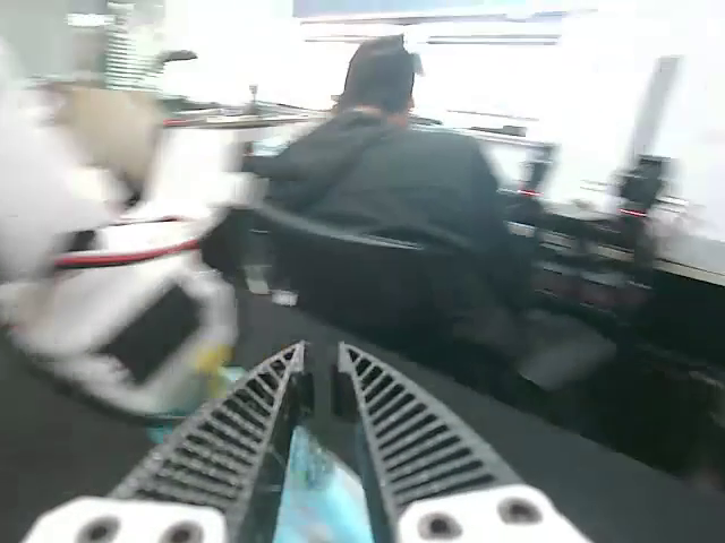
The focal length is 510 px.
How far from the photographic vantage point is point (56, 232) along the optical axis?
0.128 meters

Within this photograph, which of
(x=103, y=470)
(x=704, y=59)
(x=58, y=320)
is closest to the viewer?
(x=58, y=320)

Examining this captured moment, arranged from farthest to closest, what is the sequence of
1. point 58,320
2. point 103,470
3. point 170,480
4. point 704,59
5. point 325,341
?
1. point 704,59
2. point 325,341
3. point 103,470
4. point 58,320
5. point 170,480

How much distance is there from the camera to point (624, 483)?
405 millimetres

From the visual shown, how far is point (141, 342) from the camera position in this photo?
0.479 feet

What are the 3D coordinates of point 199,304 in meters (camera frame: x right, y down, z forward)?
(-0.048, 0.012, 0.157)

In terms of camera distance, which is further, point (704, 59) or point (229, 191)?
point (704, 59)

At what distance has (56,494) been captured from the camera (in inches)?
13.13

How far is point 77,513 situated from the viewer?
0.235 feet

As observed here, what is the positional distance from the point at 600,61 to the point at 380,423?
6.395ft

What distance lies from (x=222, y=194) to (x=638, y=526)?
37.6 centimetres

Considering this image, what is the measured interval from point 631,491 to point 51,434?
0.445 meters

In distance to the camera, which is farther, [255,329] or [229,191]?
[255,329]

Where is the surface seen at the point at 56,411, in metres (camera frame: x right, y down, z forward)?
(-0.242, 0.117, 0.416)

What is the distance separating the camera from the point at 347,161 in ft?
2.429

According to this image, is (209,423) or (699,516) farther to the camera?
(699,516)

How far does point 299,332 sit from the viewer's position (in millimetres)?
600

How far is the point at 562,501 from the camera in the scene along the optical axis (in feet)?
1.239

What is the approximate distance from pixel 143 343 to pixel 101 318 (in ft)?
0.046

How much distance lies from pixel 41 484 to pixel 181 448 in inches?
12.96

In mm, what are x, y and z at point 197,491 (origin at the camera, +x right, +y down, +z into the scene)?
(-25, 36, 82)

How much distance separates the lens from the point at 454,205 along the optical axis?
0.685 meters

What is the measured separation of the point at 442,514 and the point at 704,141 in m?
1.809
